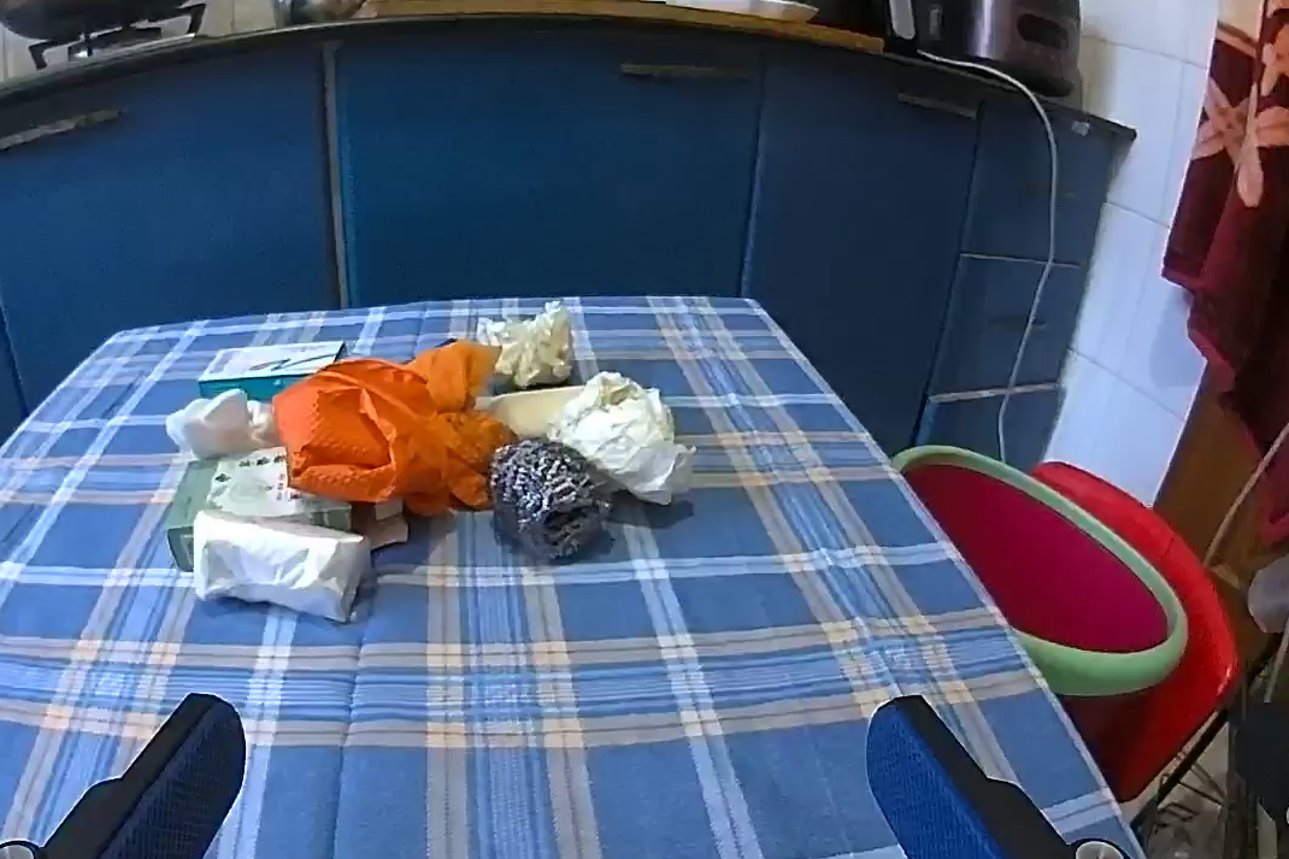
Operator: Were the steel scourer and the white packet at column 280, row 569 swapped, would the camera then see the steel scourer to the right or left of the white packet at column 280, row 569?
Robot: Left
Operator: Working left-to-right across the frame, which of the steel scourer and the white packet at column 280, row 569 gets handled last, the white packet at column 280, row 569 or the steel scourer?
Robot: The steel scourer
